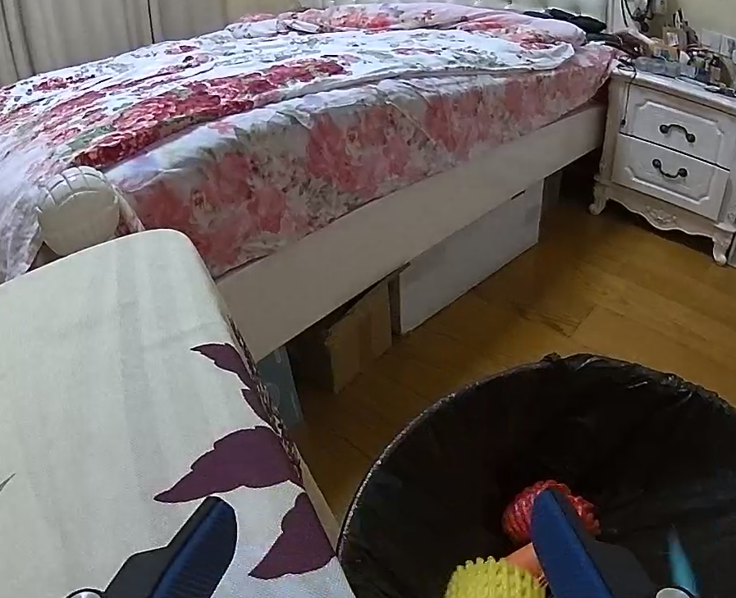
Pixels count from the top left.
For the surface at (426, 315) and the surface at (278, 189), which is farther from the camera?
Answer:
surface at (426, 315)
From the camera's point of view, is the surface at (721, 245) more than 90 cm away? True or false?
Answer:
True
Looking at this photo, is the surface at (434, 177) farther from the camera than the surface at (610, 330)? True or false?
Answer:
False
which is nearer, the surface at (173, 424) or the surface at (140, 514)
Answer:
surface at (140, 514)
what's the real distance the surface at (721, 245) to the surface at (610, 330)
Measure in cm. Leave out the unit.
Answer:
68.1
